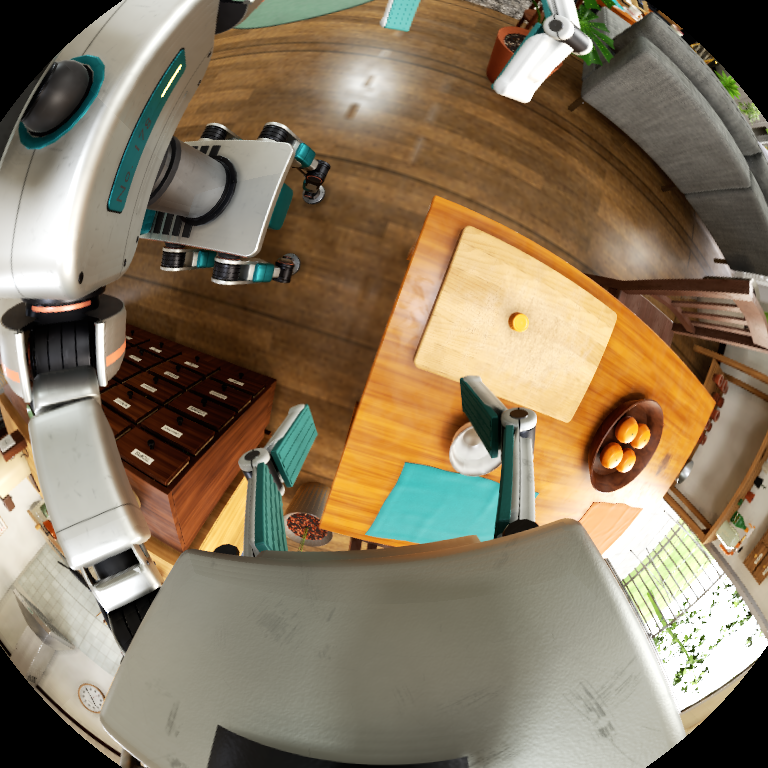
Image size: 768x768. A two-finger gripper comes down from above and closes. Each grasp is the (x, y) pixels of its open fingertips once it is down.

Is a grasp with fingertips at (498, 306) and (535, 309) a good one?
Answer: No

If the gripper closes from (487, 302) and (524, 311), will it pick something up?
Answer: No

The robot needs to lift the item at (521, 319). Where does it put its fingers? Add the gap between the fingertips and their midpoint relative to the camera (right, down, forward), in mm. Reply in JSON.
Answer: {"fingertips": [[512, 335], [520, 306]], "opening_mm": 51, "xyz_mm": [219, -104, 420]}

